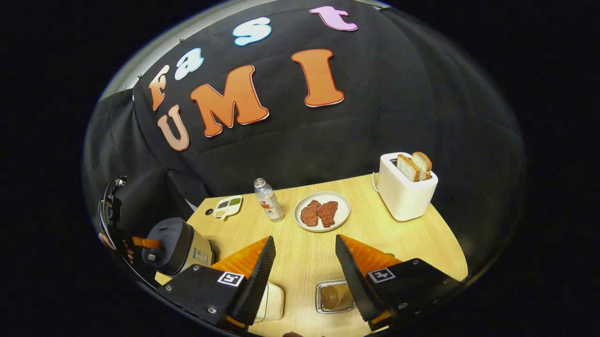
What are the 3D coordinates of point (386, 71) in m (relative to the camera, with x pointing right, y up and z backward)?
(0.365, 0.479, -0.424)

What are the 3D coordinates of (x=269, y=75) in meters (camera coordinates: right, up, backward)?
(-0.128, 0.444, -0.488)

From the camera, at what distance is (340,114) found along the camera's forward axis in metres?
0.57

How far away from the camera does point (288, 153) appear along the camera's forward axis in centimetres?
68.6

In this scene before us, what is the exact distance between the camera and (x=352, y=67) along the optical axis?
44.3 cm

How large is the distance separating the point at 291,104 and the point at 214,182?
0.69m

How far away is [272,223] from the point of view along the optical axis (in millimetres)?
528

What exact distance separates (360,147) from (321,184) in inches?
10.38

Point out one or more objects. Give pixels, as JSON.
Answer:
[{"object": "clear holder", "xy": [333, 297]}]

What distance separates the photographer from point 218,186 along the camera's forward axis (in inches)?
33.30

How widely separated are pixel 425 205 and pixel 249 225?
0.62 m

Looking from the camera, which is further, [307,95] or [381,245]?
[307,95]

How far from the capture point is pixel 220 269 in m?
0.07

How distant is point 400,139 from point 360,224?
0.48 meters

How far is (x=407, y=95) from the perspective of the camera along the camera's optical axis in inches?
18.24

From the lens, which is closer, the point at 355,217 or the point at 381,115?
the point at 355,217

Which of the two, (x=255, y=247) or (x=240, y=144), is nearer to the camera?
(x=255, y=247)

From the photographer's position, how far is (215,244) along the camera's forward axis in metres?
0.46
